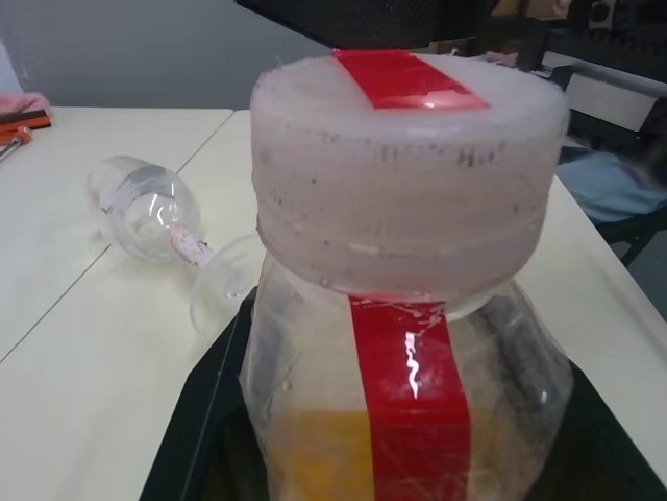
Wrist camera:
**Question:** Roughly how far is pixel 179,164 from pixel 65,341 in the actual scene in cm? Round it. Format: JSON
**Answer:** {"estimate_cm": 27}

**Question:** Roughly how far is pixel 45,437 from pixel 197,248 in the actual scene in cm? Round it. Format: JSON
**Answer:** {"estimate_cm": 13}

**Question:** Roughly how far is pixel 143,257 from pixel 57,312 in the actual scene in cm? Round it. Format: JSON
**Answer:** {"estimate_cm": 7}

